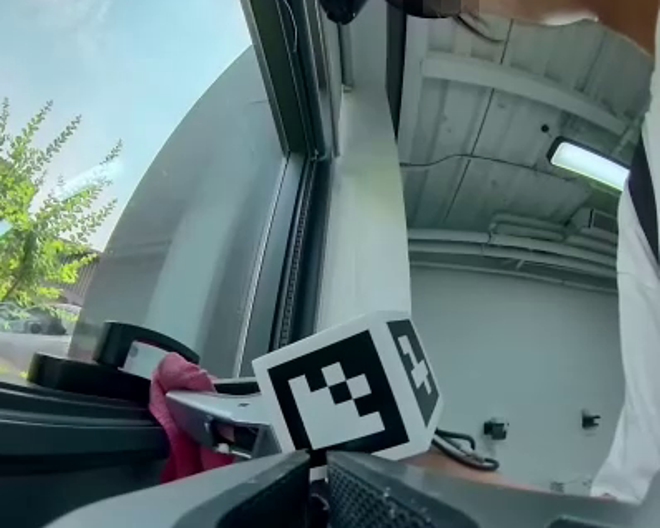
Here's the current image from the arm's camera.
Input: Is the surface at (536, 369) or the cloth located at (181, 452) the nearer one? Write NOT_FOUND for anything that's not in the picture.
Output: The cloth located at (181, 452).
